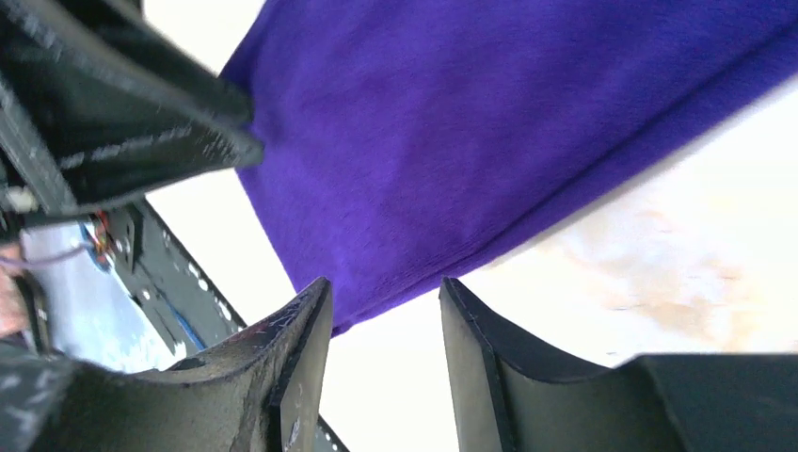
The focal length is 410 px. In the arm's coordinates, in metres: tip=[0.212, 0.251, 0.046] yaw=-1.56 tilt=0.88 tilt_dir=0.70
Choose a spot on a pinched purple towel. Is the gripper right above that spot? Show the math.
Pinched purple towel: at (458, 115)
Where the gripper would land: (434, 264)
Gap right in the picture ≈ 0.010 m
Gap up in the picture ≈ 0.060 m
Picture right, in the arm's axes = (cos(yaw), sin(yaw)) = (cos(-1.56), sin(-1.56)) = (0.011, -1.000)
Picture up, in the arm's axes = (-sin(yaw), cos(yaw)) = (1.000, 0.011)
Move = gap right * picture right + gap up * picture up = 0.010 * (0.011, -1.000) + 0.060 * (1.000, 0.011) = (0.060, -0.009) m
Goal = tip + move = (0.212, 0.251) + (0.060, -0.009) = (0.272, 0.242) m
Distance to move = sqrt(0.060^2 + (-0.009)^2) = 0.061 m
Lined up (within 0.02 m)? 0.061 >= 0.02, so no
